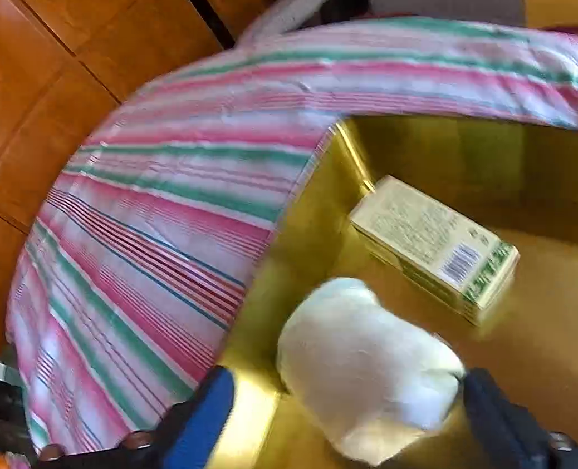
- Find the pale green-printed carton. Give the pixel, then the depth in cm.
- (x=434, y=249), 13.0 centimeters
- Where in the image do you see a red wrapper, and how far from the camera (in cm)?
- The camera can't see the red wrapper from here.
